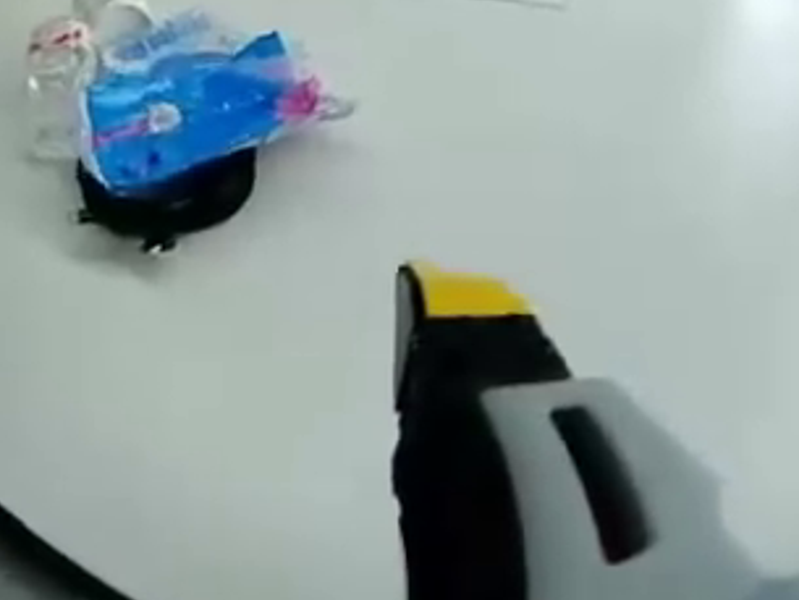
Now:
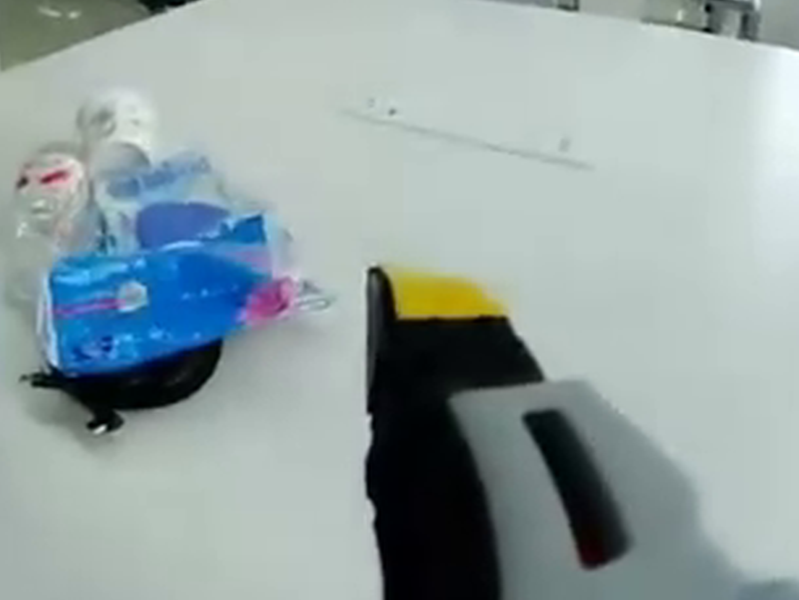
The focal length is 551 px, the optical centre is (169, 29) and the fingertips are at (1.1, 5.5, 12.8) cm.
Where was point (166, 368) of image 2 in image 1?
[208, 180]
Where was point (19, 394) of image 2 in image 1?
[60, 238]
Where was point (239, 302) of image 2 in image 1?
[269, 106]
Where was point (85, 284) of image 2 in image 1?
[120, 105]
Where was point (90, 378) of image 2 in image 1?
[134, 201]
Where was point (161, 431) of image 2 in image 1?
[203, 249]
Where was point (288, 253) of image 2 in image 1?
[305, 66]
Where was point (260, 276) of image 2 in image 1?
[284, 83]
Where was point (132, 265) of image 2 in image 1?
[162, 86]
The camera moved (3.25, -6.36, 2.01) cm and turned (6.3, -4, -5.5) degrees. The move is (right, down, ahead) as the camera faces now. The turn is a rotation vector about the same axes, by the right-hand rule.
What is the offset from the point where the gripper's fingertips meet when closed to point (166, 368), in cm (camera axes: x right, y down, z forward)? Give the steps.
In image 1: (208, 180)
Lens distortion: too large to triangulate
Estimated depth ≈ 25.5 cm
Right of the camera ≈ -0.2 cm
Down from the camera ≈ 18.1 cm
Offset = (right, down, depth) - fingertips = (-0.2, 18.1, 25.5) - (1.1, 5.5, 12.8) = (-1.3, 12.6, 12.7) cm
Would the fingertips close on that exact spot? no
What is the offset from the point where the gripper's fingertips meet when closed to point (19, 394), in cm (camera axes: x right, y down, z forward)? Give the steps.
In image 1: (60, 238)
Lens distortion: too large to triangulate
Estimated depth ≈ 25.8 cm
Right of the camera ≈ -8.6 cm
Down from the camera ≈ 21.0 cm
Offset = (right, down, depth) - fingertips = (-8.6, 21.0, 25.8) - (1.1, 5.5, 12.8) = (-9.7, 15.5, 13.0) cm
Would the fingertips close on that exact spot? no
